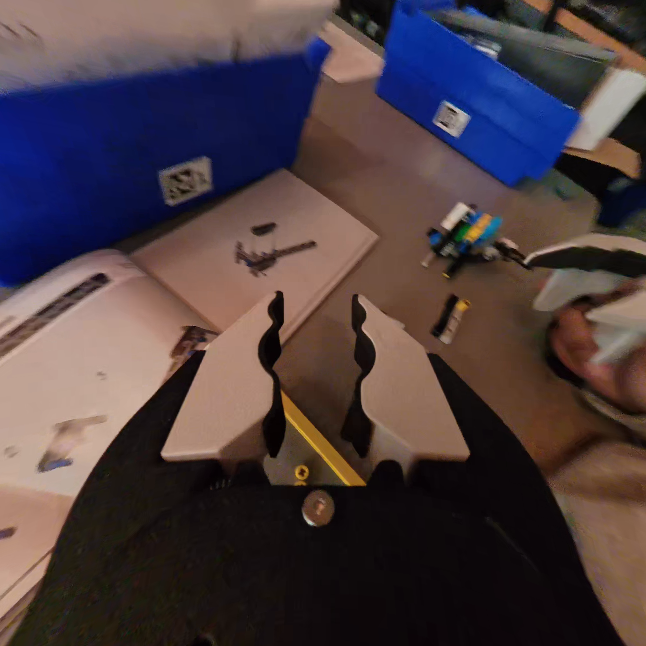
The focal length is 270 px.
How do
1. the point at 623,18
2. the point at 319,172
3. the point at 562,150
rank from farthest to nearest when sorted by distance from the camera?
the point at 623,18 → the point at 562,150 → the point at 319,172

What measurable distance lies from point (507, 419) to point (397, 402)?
8.01 inches

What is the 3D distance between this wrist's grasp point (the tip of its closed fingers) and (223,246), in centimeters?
11.9

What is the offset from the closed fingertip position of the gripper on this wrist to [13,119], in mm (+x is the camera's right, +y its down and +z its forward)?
(-130, -71, -39)

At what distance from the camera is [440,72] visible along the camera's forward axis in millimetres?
371

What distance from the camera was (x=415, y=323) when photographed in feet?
0.797

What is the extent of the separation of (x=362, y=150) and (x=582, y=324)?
0.306 m

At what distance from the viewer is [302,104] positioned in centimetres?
23.8

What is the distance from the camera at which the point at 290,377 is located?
191 mm

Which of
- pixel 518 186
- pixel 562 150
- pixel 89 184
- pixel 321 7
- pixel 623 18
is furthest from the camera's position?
pixel 623 18

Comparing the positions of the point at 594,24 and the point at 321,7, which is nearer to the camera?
the point at 321,7

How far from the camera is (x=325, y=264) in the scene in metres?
0.243

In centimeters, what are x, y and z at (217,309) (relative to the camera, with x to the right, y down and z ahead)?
(-7.7, -1.0, 19.7)

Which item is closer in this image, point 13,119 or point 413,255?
point 13,119

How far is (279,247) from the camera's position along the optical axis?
0.239 metres

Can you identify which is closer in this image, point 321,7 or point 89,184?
point 89,184

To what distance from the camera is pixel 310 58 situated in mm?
212

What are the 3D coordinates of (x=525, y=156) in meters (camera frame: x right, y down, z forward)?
(0.279, -0.230, 0.374)

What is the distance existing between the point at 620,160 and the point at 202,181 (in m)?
0.559

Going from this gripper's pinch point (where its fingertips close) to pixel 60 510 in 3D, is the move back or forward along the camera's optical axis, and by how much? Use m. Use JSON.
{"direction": "back", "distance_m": 0.025}

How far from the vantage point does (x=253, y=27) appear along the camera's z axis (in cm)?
16.0

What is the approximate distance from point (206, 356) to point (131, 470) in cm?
3.8

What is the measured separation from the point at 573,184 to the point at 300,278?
22.60 inches

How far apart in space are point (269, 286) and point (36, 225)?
13.7cm

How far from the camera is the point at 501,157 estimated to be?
392 mm

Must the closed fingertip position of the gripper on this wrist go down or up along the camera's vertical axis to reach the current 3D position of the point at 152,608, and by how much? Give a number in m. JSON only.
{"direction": "down", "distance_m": 0.056}

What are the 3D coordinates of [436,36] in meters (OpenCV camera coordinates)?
(0.145, -0.369, 0.348)
